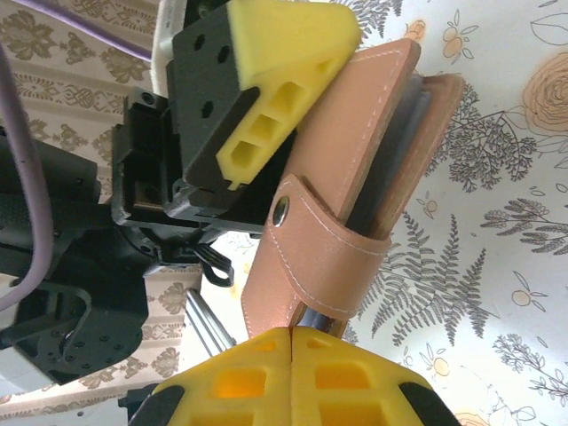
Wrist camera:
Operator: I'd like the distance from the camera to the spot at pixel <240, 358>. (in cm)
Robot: 7.3
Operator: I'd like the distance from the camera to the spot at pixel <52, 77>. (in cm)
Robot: 53.2
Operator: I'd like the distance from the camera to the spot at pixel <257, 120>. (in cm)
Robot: 10.9
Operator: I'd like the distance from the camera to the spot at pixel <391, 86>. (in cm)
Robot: 7.6
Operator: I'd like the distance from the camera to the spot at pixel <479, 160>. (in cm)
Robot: 20.0
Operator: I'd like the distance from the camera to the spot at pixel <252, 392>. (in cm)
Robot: 7.2
